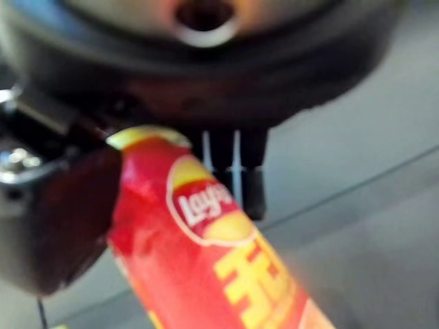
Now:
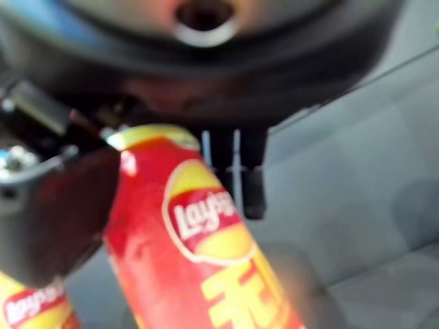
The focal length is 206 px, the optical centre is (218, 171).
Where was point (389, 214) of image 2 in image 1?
out of view
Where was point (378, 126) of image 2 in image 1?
[425, 227]
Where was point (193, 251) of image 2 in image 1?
moved
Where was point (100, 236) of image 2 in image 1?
on the gripper
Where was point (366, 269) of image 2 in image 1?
out of view
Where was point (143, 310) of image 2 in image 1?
moved
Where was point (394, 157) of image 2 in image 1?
out of view
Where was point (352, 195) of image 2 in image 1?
[401, 307]
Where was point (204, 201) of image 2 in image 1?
moved
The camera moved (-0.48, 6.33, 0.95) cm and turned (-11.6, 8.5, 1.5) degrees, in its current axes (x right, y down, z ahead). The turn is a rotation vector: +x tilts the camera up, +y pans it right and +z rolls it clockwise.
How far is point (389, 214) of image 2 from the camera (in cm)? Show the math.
Match in image 1: out of view, so can't triangulate
Depth ≈ 25.2 cm
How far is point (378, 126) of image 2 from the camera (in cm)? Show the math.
Match in image 1: (425, 227)
Lens distortion: small
With the camera's turn undone = (425, 227) rotated by (11.6, -8.5, -1.5) degrees = (367, 176)
Shift in y = 176 − 126 = 50 px
Pixels from centre = 176 − 171 = 5 px
Depth = (focal length × move down − pixels from centre × move ahead) / shift = (206 × 6.33 − 5 × 0.95) / 50 = (1303.98 − 4.75) / 50 = 1299.23 / 50 = 26.0 cm
